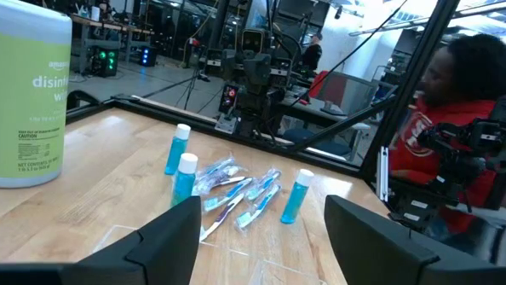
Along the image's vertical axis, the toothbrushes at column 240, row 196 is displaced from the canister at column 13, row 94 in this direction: down.
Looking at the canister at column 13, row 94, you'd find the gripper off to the right in this shot.
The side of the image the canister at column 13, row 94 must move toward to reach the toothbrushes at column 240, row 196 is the right.
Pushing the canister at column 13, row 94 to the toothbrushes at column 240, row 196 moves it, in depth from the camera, farther
